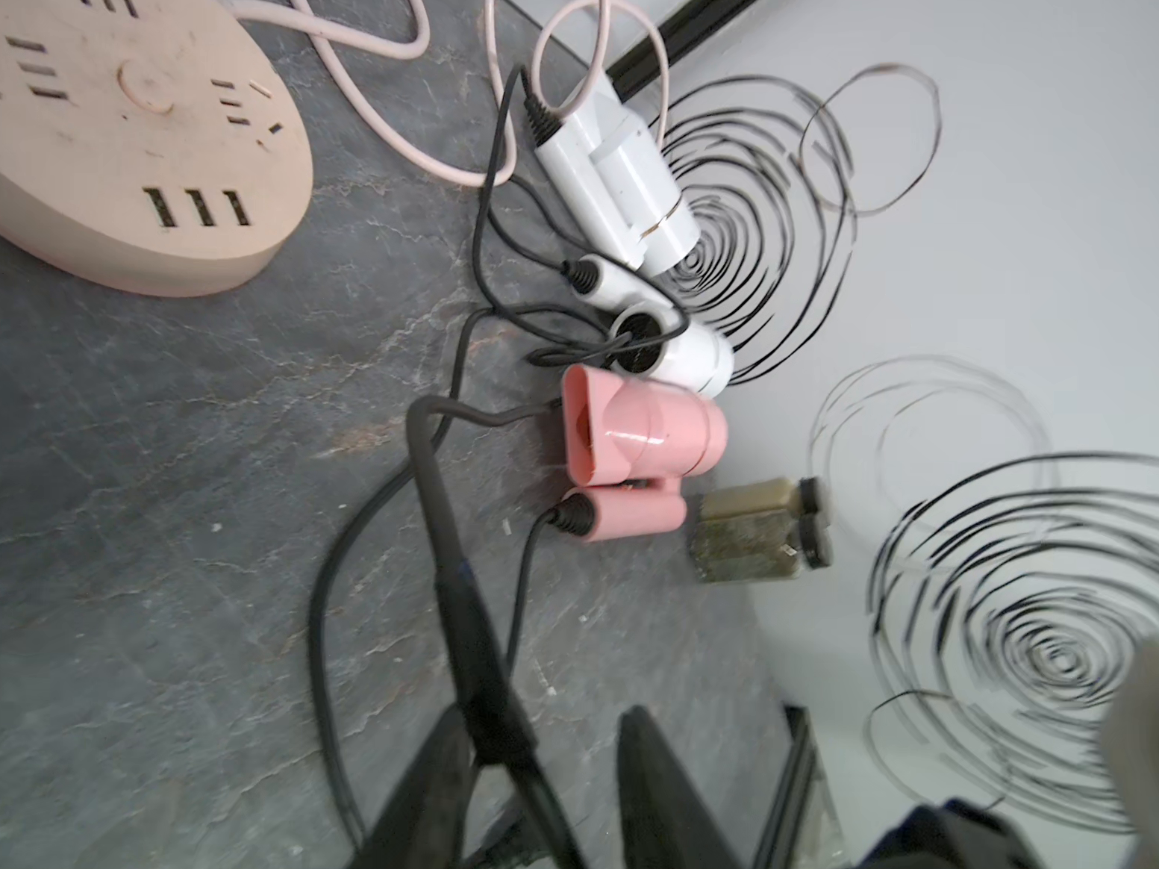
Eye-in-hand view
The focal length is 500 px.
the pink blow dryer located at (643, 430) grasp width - 0.104 metres
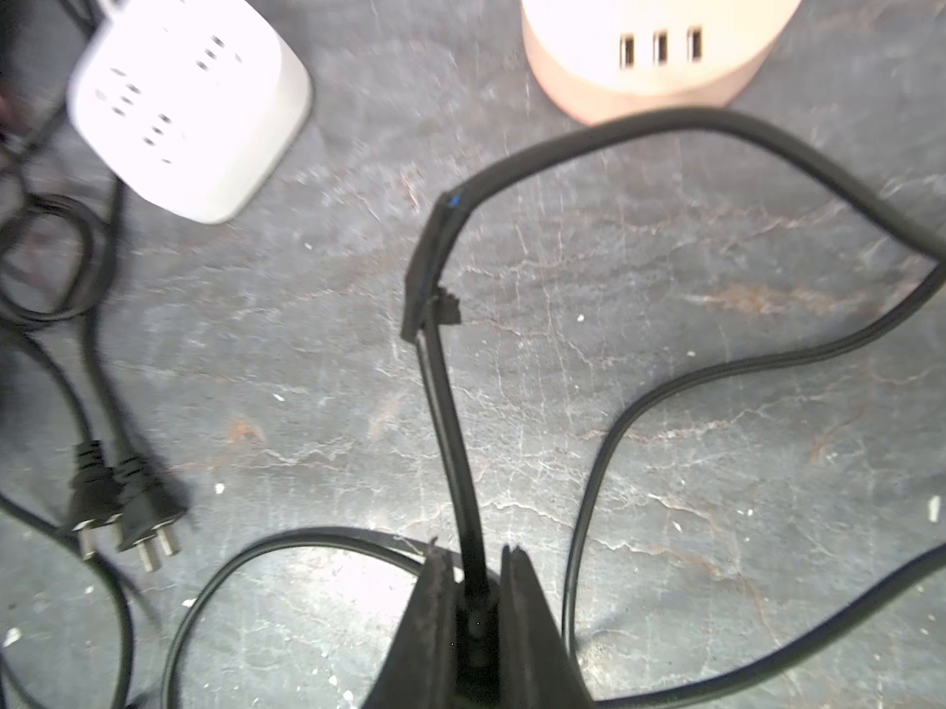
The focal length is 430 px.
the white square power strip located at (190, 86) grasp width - 0.106 metres
